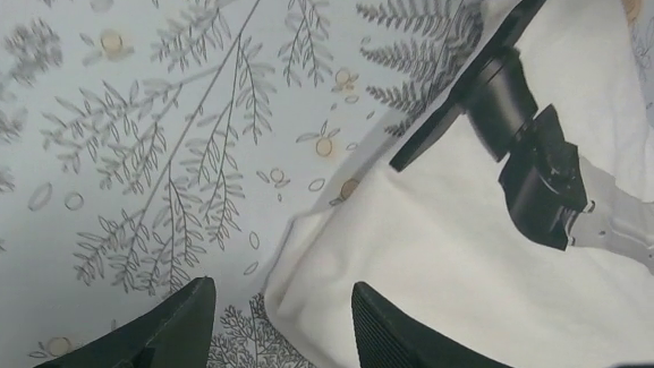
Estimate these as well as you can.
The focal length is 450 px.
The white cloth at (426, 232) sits 8 cm from the gripper's fingertips.
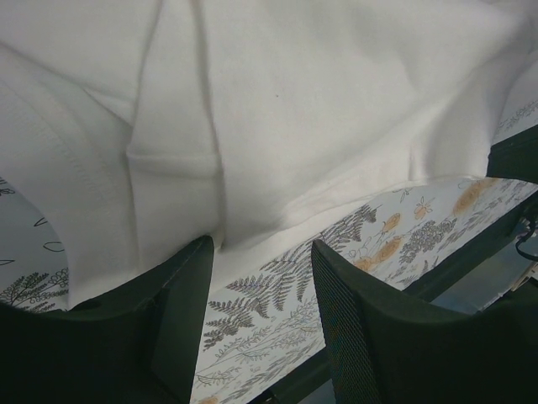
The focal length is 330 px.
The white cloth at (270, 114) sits 6 cm from the gripper's fingertips.
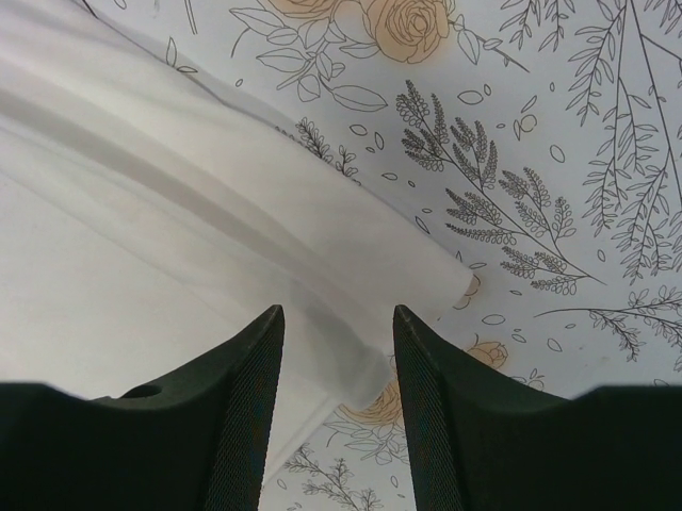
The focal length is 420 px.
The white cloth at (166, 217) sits 8 cm from the gripper's fingertips.
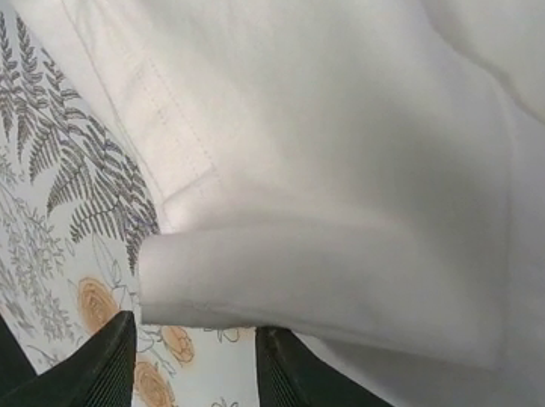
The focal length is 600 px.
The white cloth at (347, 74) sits 7 cm from the gripper's fingertips.
